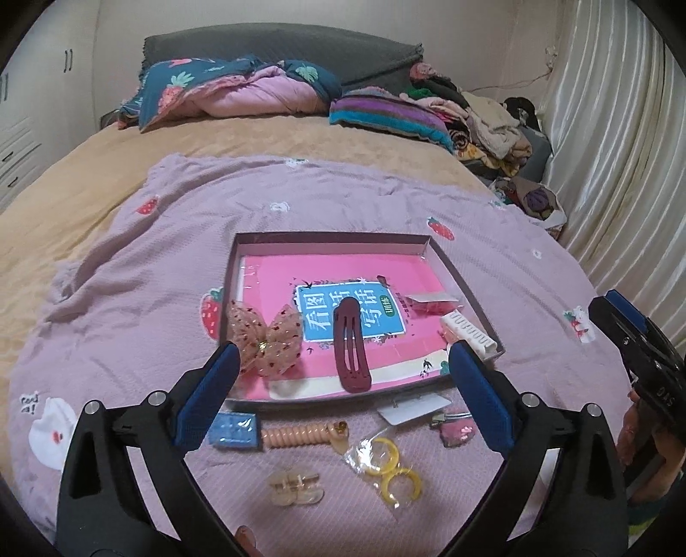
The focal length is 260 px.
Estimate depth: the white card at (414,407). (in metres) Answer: 0.226 m
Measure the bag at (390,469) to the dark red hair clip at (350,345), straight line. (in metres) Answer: 0.137 m
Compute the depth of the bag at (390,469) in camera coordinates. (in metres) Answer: 0.180 m
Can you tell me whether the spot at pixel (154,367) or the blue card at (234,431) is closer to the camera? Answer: the blue card at (234,431)
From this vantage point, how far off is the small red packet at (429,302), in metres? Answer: 0.320 m
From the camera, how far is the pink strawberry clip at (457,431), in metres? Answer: 0.201 m
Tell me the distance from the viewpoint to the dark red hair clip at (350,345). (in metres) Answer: 0.275 m
